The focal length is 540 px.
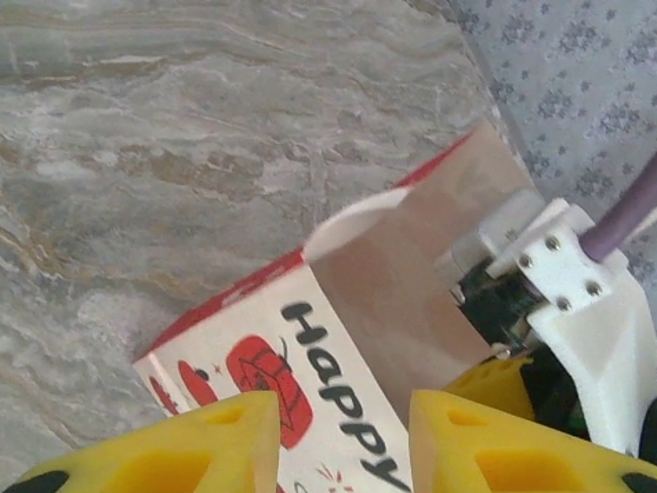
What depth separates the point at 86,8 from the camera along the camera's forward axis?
0.433 metres

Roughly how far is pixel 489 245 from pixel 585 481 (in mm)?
89

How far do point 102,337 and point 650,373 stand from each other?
0.321 m

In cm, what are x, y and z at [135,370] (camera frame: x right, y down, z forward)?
(-13.0, 8.3, 37.1)

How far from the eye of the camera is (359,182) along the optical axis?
0.527 m

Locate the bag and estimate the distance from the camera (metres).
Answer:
[304,361], 0.179 metres

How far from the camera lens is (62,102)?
1.312 ft

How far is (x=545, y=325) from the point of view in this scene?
14.1 centimetres

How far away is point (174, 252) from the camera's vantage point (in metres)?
0.410

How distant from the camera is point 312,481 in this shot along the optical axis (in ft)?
0.716

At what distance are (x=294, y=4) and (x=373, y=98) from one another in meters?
0.129

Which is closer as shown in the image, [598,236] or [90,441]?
[598,236]

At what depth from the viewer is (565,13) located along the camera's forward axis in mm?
663

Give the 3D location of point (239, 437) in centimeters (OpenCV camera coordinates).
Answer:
(-1.2, 2.5, 7.4)

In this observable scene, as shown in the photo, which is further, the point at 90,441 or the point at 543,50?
the point at 543,50

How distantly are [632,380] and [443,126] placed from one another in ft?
1.634

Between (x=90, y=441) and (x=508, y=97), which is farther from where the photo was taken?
(x=508, y=97)

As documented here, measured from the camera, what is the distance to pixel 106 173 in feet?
1.317
